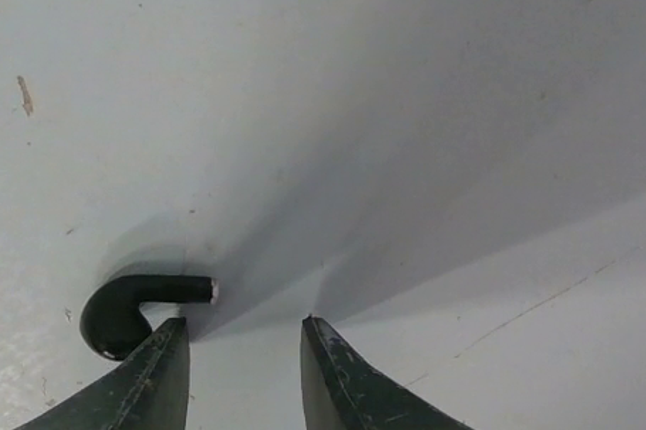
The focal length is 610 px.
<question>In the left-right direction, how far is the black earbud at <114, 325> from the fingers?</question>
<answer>It comes to 31 millimetres left.</answer>
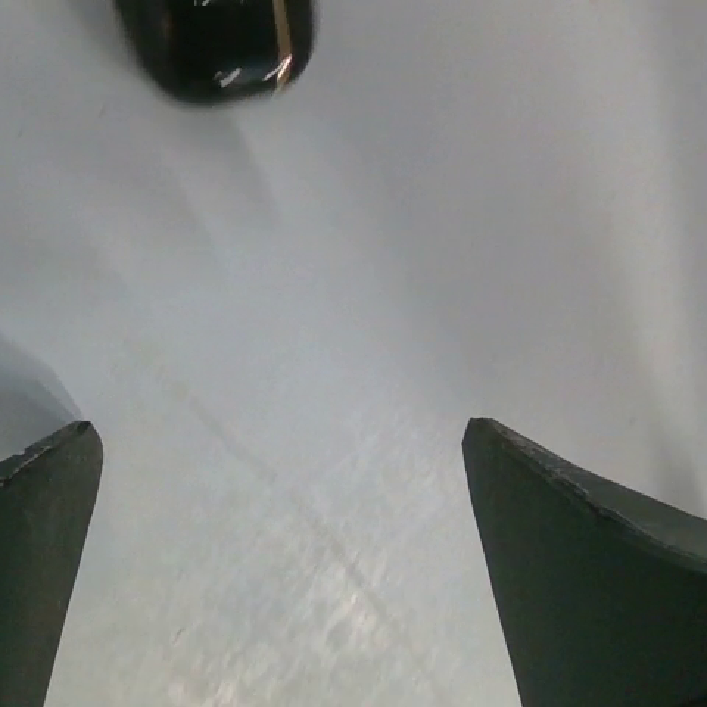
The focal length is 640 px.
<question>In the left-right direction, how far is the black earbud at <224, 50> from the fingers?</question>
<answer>It comes to 11 millimetres left.</answer>
